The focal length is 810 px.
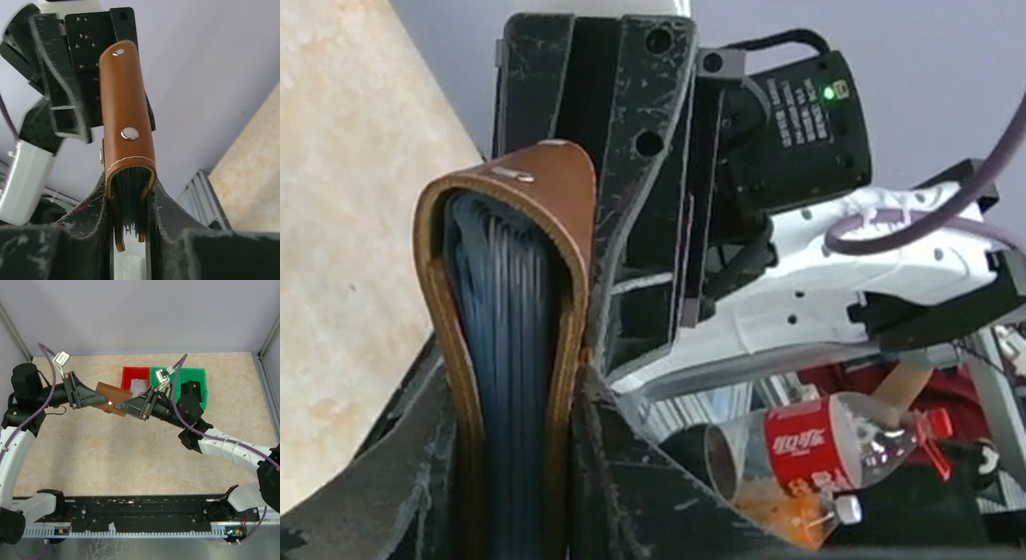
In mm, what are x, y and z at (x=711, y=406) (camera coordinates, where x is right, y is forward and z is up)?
(77, 1153, -175)

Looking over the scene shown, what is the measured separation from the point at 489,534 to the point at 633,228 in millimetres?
146

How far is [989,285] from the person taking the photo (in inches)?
21.15

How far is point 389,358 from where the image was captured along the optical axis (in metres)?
0.629

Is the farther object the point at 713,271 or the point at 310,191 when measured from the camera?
the point at 310,191

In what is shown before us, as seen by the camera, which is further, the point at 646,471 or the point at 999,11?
the point at 999,11

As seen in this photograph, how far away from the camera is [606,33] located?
0.786ft

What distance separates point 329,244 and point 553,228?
0.546 m

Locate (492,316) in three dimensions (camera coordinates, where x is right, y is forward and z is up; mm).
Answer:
(-23, 112, -5)

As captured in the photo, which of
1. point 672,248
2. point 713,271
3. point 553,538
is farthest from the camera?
point 713,271

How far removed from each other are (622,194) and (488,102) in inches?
27.84

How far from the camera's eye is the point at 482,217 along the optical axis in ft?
0.365

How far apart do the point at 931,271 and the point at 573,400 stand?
0.439 meters

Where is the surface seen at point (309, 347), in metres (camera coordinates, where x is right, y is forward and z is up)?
(-0.248, 0.551, -0.049)

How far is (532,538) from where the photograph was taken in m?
0.115

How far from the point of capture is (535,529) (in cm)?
11.5

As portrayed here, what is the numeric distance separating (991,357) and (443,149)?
2.553 feet

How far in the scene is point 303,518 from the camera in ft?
0.244

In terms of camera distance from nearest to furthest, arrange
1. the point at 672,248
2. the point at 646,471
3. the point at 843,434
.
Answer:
the point at 646,471 < the point at 672,248 < the point at 843,434

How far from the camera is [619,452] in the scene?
10.0 centimetres

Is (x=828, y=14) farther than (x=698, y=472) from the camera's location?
No

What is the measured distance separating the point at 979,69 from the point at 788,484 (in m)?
0.468

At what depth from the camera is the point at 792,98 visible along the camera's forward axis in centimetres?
32.0
